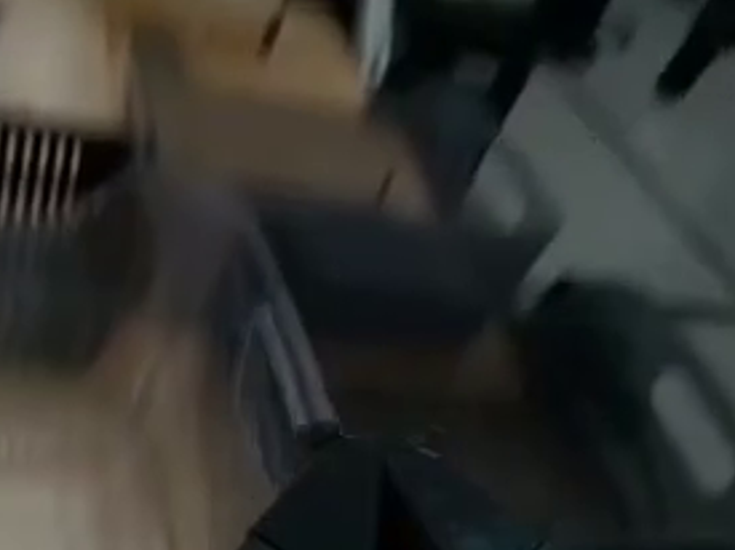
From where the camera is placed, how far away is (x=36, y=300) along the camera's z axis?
1.208ft

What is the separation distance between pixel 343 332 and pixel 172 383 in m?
0.10

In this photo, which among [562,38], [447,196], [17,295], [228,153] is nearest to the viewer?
[17,295]

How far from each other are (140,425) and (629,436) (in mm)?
243

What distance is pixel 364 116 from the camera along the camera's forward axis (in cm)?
65.5

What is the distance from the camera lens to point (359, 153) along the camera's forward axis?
613mm

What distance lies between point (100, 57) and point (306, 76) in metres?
0.17

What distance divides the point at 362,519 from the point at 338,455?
0.02m

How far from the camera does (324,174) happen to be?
1.864ft

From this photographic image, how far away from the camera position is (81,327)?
36.7 centimetres

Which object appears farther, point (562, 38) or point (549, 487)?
point (562, 38)

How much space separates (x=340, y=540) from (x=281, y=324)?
18.8cm

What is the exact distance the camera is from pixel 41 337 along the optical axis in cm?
35.4

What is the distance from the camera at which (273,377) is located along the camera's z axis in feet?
0.83

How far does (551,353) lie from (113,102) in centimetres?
29.6

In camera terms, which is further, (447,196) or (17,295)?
(447,196)

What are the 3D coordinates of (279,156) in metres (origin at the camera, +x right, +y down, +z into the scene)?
(-0.058, -0.076, 0.559)

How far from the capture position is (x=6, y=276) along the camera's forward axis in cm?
37.3

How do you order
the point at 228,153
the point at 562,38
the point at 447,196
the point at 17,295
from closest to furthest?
1. the point at 17,295
2. the point at 228,153
3. the point at 447,196
4. the point at 562,38

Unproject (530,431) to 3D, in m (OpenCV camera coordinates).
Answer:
(0.080, 0.078, 0.432)

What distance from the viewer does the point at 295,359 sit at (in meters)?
0.25

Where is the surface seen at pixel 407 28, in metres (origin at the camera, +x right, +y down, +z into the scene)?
(0.034, -0.224, 0.807)

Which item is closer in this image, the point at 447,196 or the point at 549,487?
the point at 549,487
